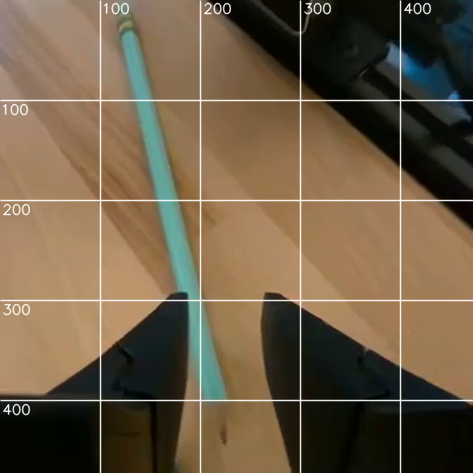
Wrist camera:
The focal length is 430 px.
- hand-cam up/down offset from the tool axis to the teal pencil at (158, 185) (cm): up by 1.8
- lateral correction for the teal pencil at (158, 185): left
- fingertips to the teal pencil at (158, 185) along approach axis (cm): 6.7
